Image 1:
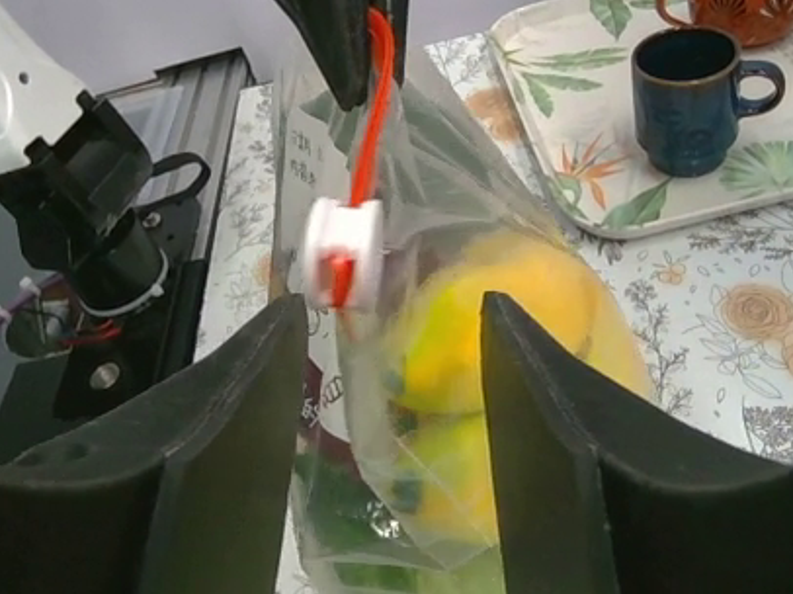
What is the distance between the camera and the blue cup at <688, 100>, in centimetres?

Around 45.2 cm.

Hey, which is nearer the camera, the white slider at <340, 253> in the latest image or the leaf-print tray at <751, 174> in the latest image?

The white slider, by the look of it.

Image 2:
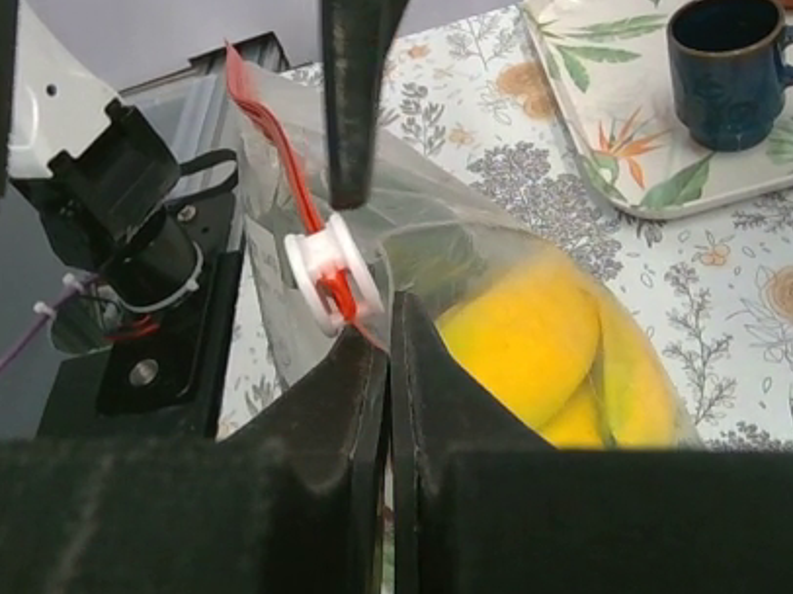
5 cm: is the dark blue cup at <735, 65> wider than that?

Yes

